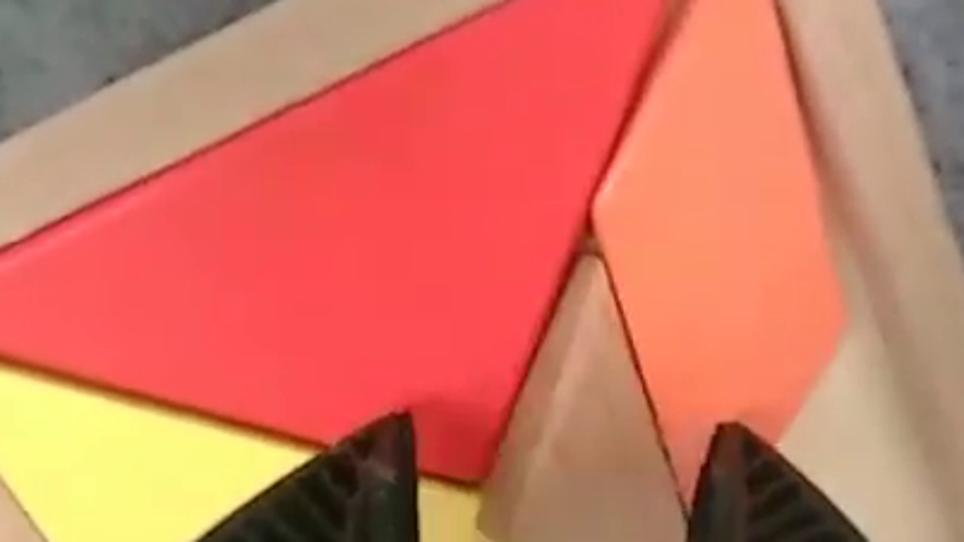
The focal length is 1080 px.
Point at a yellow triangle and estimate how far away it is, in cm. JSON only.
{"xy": [130, 473], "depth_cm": 12.8}
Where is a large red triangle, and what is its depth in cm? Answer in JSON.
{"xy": [348, 233], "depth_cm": 12.5}
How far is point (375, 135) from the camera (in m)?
0.122
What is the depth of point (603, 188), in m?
0.128
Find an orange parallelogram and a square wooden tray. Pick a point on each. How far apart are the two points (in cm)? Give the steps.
Orange parallelogram: at (732, 209), depth ≈ 13.1 cm
Square wooden tray: at (274, 77), depth ≈ 12.0 cm
Offset in the image plane ≈ 5.5 cm
Depth offset = 13.1 − 12.0 = 1.1 cm
Total distance = √(offset in the image plane² + depth offset²) = √(5.5² + 1.1²) = 5.6 cm
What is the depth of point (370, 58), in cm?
12.1
